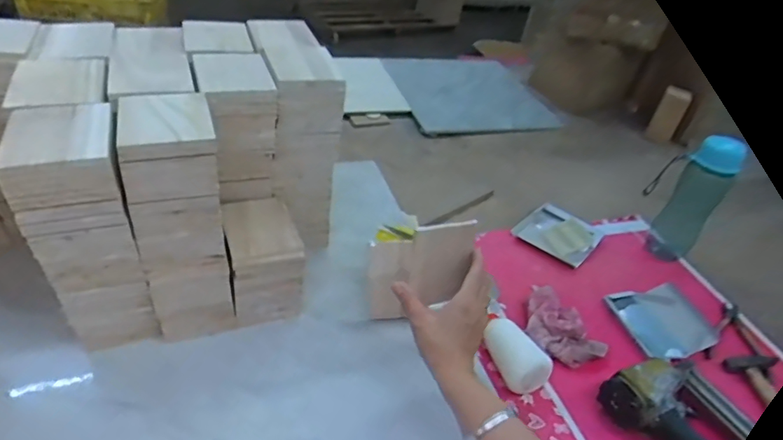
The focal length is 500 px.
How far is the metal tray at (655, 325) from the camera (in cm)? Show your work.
Edge pixels: (604, 297), (718, 341)
Real size ≈ 19.5 cm
Apparent size = sqrt((718 - 604)^2 + (341 - 297)^2) = 122 px
Distance = focal length * real size / apparent size = 500 * 19.5 / 122 = 79.9 cm
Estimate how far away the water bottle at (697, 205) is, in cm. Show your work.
Edge pixels: (729, 136), (652, 253)
Real size ≈ 24.8 cm
Apparent size = sqrt((729 - 652)^2 + (253 - 136)^2) = 140 px
Distance = focal length * real size / apparent size = 500 * 24.8 / 140 = 88.6 cm
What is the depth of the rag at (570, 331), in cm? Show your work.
Edge pixels: (531, 286), (602, 357)
Real size ≈ 15.3 cm
Apparent size = sqrt((602 - 531)^2 + (357 - 286)^2) = 100 px
Distance = focal length * real size / apparent size = 500 * 15.3 / 100 = 76.5 cm
